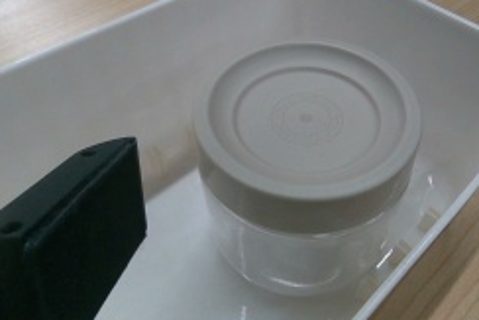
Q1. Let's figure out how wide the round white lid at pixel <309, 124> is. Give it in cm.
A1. 7.2 cm.

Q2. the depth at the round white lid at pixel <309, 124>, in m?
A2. 0.147 m.

